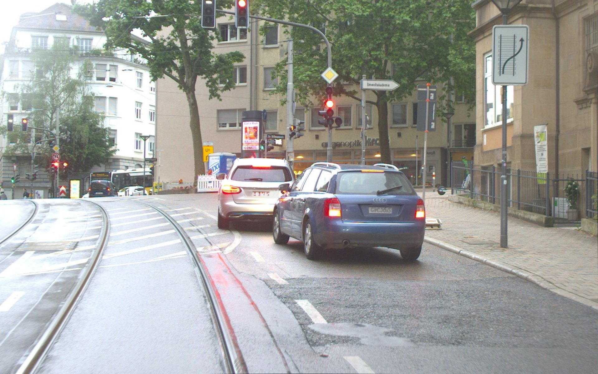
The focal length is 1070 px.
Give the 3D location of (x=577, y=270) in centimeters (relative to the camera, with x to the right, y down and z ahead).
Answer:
(391, 121, 1487)

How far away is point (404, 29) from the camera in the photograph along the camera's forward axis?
61.5m

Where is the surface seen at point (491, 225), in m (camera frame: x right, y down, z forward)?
(4.29, 0.92, 23.57)

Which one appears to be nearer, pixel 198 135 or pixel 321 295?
pixel 321 295

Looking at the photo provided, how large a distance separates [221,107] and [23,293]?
6357 centimetres

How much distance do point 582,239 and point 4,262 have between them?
10.5 meters

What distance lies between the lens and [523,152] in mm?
27824

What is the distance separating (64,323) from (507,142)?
2124 centimetres

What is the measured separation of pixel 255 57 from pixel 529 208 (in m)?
49.8

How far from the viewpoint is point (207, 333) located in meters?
9.05

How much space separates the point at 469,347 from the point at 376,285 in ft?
13.2

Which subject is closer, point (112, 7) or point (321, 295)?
point (321, 295)

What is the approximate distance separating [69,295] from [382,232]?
531 cm

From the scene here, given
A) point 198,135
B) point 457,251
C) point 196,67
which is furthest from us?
point 198,135

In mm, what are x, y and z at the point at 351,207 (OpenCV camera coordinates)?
(779, 348, 15251)

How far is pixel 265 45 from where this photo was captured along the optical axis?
241 feet

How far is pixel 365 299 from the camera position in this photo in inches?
450

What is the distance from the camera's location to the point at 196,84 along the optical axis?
208 feet

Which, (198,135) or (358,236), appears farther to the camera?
(198,135)

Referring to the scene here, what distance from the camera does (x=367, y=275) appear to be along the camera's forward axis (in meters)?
14.4

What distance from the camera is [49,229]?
2148cm

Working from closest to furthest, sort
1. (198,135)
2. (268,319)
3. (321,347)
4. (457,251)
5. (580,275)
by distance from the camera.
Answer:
(321,347), (268,319), (580,275), (457,251), (198,135)

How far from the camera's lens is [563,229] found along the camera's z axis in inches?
901
